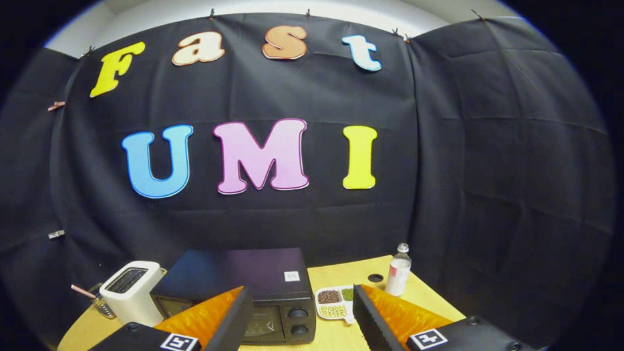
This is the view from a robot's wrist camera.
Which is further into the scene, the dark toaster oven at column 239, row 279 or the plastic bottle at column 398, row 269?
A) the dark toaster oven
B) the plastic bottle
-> B)
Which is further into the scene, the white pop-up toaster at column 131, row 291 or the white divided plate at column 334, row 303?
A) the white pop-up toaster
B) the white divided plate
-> B)
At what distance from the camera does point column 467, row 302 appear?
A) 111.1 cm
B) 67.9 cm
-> B)
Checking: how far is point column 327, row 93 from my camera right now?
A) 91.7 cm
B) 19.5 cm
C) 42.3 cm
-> A)
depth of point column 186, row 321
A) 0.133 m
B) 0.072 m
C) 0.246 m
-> B)
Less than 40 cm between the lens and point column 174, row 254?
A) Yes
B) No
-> B)
